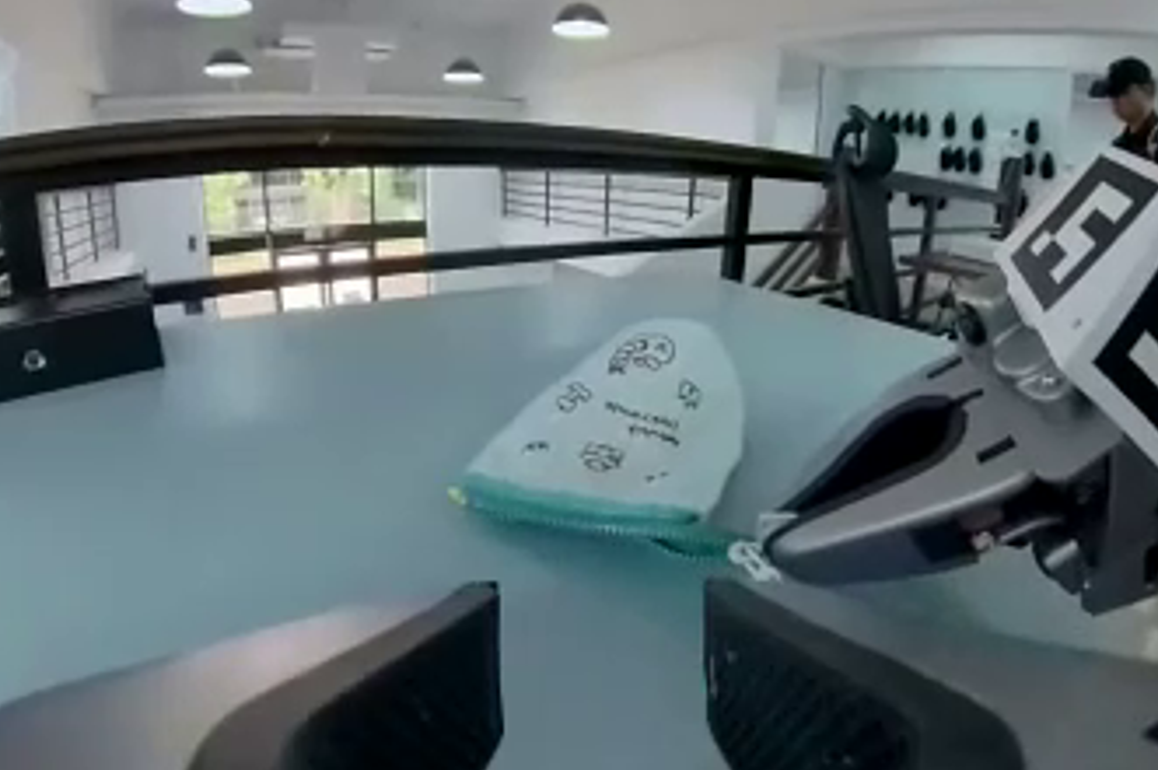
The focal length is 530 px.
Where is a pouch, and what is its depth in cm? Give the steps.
Pixel: (624, 425)
Edge pixels: (524, 406), (744, 445)
Apparent size = sqrt((744 - 524)^2 + (445 - 406)^2) = 223 px
True size ≈ 13.2 cm
Depth = focal length * true size / apparent size = 530 * 13.2 / 223 = 31.4 cm
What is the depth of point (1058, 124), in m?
3.80
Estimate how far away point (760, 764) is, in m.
0.07
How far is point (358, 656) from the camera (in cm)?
6.3
